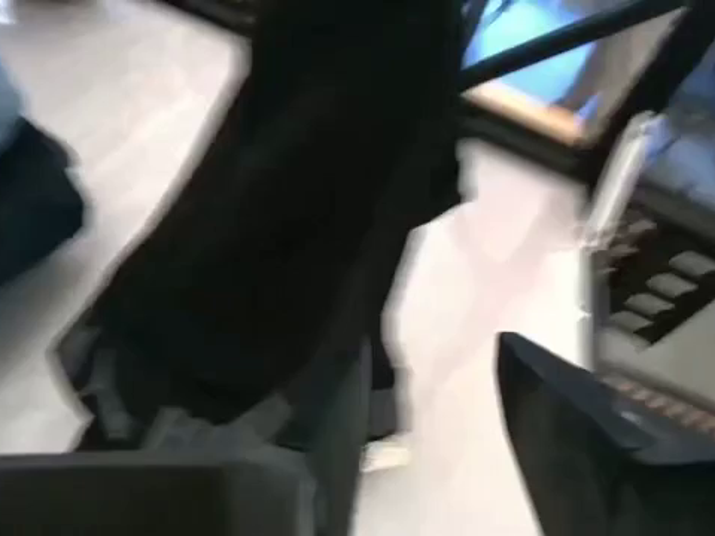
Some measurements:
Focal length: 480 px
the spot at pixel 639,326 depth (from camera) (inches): 26
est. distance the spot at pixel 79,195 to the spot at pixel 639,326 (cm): 69
